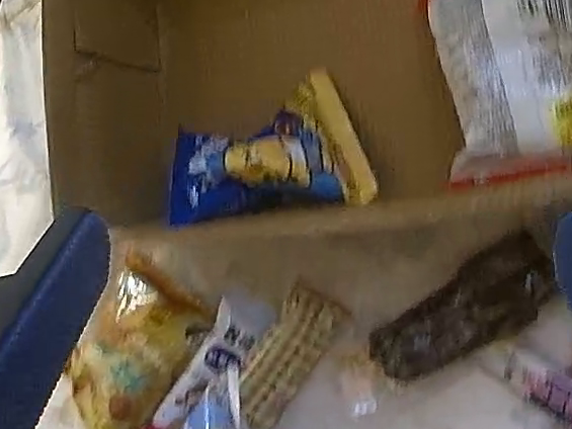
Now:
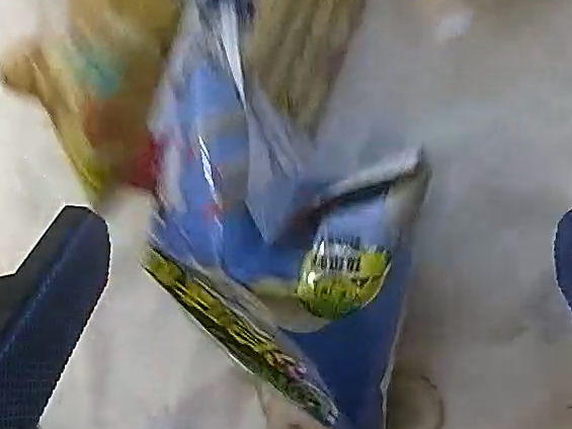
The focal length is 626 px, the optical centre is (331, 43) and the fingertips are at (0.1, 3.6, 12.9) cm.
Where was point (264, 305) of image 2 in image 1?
out of view
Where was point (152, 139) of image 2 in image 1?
[154, 426]
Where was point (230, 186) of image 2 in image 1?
out of view
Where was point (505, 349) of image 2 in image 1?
out of view
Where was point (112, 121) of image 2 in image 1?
[129, 408]
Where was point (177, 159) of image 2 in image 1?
out of view
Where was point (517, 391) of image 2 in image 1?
out of view
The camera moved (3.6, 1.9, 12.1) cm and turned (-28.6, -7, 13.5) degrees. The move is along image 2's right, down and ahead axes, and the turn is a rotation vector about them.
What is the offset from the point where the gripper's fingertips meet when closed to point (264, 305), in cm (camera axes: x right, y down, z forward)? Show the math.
Same point in image 1: out of view, so can't triangulate
Depth ≈ 14.0 cm
Right of the camera ≈ -1.6 cm
Down from the camera ≈ 6.3 cm
Offset = (right, down, depth) − fingertips = (-1.6, 6.3, 14.0) − (0.1, 3.6, 12.9) = (-1.7, 2.7, 1.1) cm
Would closing now pinch that exact spot? no
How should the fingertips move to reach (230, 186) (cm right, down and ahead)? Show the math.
Same point in image 1: out of view, so can't triangulate
Depth ≈ 15.3 cm
Right of the camera = (x − centre x) × depth / focal length = (230 − 331) × 15.3 / 626 = -2.5 cm
Down from the camera = (y − centre y) × depth / focal length = (186 − 43) × 15.3 / 626 = 3.5 cm
Offset = (right, down, depth) − fingertips = (-2.5, 3.5, 15.3) − (0.1, 3.6, 12.9) = (-2.6, -0.1, 2.4) cm
Would closing now pinch that exact spot? no
